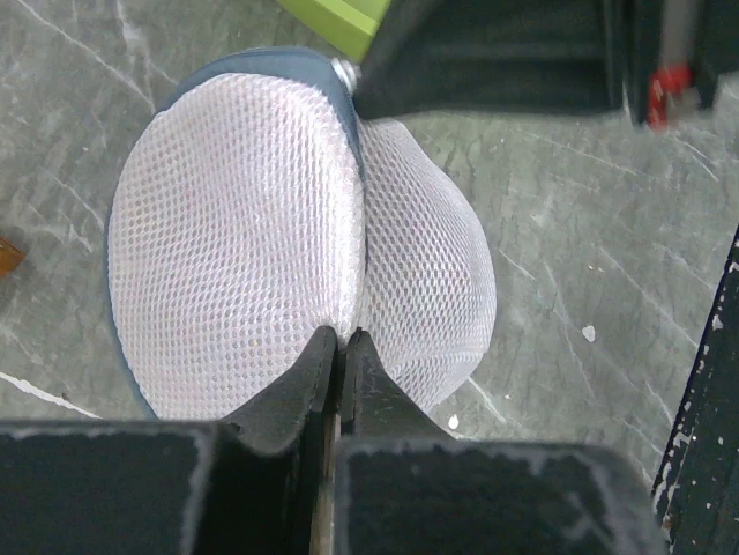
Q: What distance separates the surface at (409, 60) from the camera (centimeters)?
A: About 14.3 centimeters from the camera.
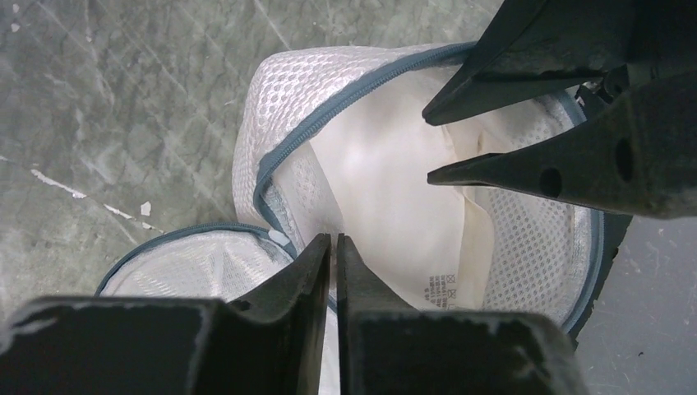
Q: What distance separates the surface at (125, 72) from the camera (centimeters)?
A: About 21.5 centimeters from the camera.
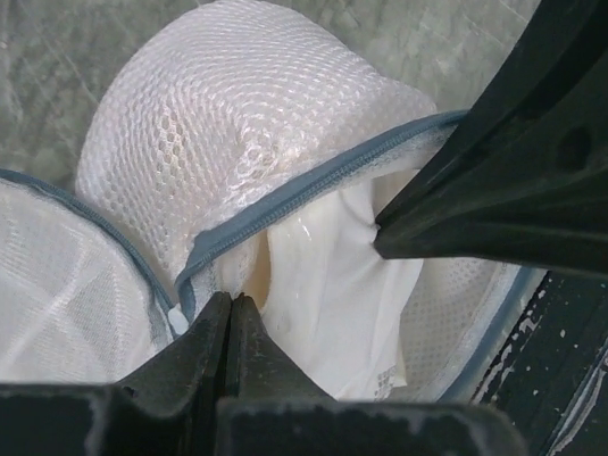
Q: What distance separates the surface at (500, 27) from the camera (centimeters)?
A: About 31.8 centimeters from the camera.
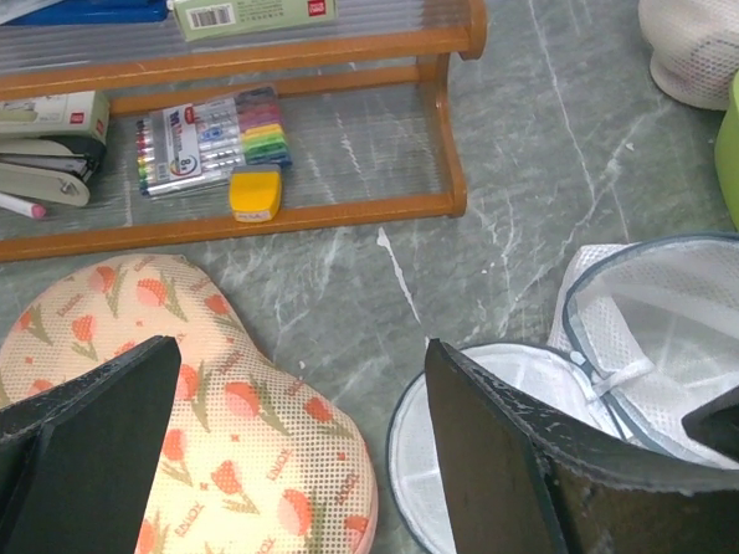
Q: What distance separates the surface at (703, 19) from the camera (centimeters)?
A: About 50.9 centimeters from the camera.
